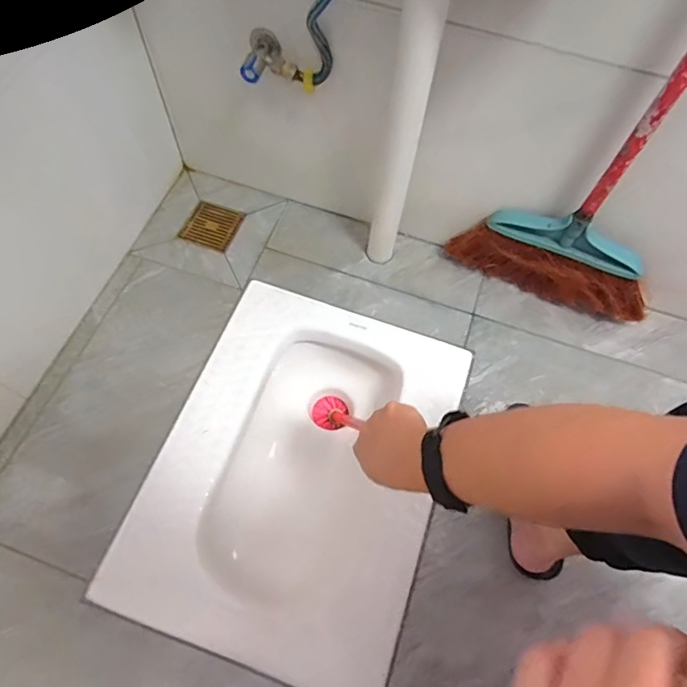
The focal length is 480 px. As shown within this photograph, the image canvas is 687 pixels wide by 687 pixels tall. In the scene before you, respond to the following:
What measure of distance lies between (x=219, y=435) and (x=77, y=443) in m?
0.22

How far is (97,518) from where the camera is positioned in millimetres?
703

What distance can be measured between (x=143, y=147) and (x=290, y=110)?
0.30 metres

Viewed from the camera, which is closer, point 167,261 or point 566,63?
point 566,63

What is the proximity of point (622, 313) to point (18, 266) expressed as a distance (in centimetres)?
98.5

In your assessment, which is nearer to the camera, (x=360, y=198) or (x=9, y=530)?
(x=9, y=530)

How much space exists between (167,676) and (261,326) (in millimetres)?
516

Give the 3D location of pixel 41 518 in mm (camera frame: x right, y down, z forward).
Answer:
(-432, 251, 694)

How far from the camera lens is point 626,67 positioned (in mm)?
556

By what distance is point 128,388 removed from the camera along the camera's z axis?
788mm

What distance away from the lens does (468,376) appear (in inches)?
32.35

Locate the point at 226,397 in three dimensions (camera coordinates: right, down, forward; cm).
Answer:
(-19.1, 8.7, 79.0)

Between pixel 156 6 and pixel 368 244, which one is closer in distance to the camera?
pixel 156 6

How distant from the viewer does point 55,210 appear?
0.80m

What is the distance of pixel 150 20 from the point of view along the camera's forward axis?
0.72 metres

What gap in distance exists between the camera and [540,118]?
25.92 inches

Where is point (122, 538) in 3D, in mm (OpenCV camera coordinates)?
(-316, 279, 694)

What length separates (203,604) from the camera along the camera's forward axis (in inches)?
26.29

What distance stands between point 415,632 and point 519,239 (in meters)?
0.61

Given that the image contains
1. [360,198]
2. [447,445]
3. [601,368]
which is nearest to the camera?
[447,445]

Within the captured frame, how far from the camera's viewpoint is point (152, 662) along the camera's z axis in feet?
2.06

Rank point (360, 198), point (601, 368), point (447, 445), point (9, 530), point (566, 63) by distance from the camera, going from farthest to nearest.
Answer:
1. point (360, 198)
2. point (601, 368)
3. point (9, 530)
4. point (566, 63)
5. point (447, 445)

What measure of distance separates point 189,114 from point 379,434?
0.66 m
